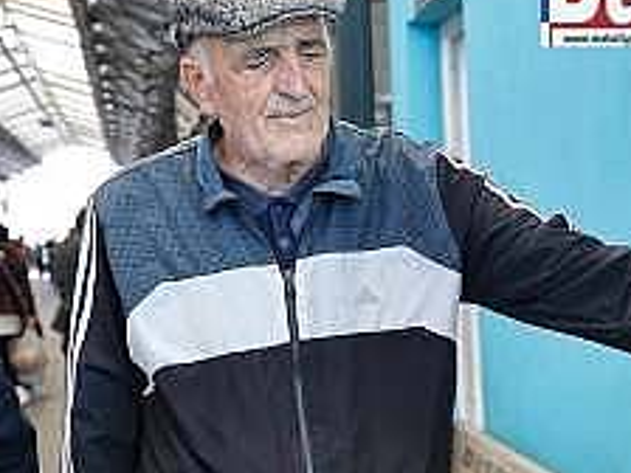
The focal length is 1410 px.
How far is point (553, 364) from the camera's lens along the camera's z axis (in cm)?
389

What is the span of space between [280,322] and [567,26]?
539 mm

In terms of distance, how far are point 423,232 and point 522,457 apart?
2.00 meters

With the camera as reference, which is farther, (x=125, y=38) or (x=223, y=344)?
(x=125, y=38)

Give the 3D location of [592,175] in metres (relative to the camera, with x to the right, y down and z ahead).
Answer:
(0.68, -0.15, 3.45)

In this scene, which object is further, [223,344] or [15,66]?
[15,66]

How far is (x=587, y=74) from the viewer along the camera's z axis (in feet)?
11.4

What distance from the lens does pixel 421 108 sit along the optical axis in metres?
5.72

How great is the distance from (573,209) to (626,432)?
669 mm

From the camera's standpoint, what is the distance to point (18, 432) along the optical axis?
231cm

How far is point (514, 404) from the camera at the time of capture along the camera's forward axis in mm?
4406

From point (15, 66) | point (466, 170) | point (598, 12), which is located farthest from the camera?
point (15, 66)

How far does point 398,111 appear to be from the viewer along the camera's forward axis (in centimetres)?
610

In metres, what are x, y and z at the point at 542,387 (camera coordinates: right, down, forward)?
(0.65, 0.43, 4.01)

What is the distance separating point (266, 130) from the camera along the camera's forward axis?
190cm

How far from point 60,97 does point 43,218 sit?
1896cm

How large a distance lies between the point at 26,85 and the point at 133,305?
28.9 m

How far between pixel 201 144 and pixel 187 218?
0.12m

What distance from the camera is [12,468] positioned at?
2310mm

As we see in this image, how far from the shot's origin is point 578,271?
2.01 m

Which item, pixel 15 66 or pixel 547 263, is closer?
pixel 547 263

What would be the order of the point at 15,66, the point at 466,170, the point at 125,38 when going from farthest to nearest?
the point at 15,66, the point at 125,38, the point at 466,170

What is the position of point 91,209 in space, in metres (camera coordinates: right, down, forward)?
(-0.31, -0.04, 2.04)
